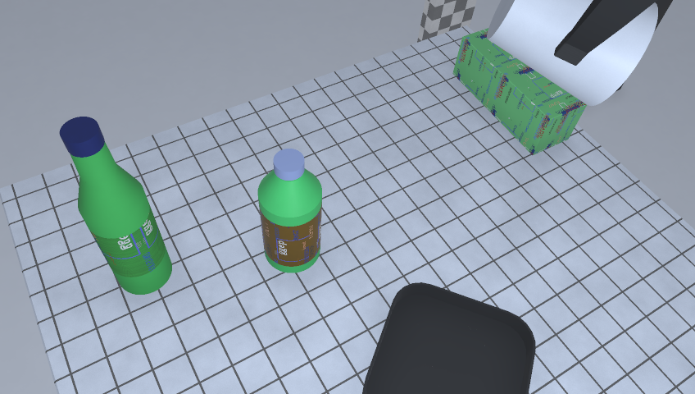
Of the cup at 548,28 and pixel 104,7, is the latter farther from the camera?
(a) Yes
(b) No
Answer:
(a) Yes
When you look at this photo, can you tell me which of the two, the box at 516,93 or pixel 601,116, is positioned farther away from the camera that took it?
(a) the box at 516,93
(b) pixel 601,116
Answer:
(b) pixel 601,116
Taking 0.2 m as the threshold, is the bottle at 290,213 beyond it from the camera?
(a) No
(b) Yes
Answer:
(b) Yes
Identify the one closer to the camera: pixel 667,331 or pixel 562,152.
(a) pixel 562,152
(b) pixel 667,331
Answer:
(b) pixel 667,331
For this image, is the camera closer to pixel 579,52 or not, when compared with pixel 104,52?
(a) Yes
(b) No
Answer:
(a) Yes
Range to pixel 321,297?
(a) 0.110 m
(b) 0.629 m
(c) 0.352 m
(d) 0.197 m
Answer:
(b) 0.629 m
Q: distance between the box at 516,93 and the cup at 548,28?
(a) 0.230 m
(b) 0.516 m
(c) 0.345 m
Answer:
(c) 0.345 m
